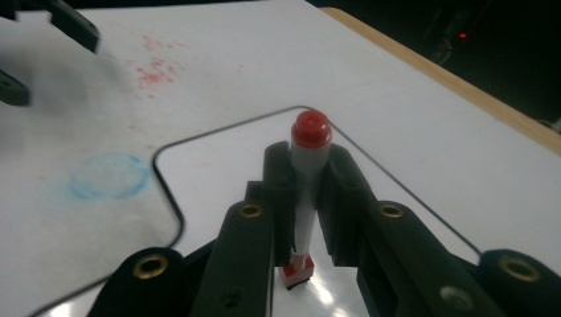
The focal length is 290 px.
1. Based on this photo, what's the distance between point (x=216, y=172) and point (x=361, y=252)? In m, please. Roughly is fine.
0.15m.
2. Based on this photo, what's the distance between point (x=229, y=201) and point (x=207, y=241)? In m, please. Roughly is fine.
0.03m.
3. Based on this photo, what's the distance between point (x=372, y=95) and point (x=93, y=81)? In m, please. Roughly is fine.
0.29m.
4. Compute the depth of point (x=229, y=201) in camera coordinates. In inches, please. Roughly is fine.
8in.
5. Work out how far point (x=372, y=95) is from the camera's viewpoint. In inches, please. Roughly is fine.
13in.
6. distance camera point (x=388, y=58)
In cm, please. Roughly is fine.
41cm.
